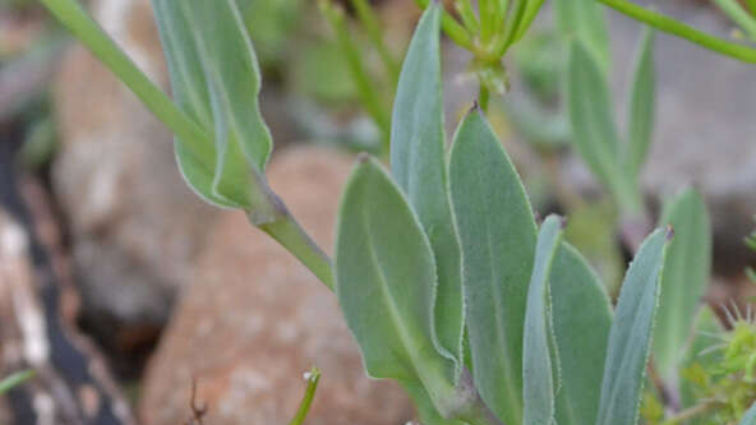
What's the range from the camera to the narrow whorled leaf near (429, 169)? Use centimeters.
24.3 cm
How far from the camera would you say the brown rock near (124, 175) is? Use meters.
0.420 m
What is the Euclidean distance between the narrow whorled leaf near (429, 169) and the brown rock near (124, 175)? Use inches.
7.6 in
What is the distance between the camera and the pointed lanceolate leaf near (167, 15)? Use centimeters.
24.6 cm
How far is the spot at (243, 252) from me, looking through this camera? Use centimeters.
37.1 cm
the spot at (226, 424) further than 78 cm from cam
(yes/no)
no
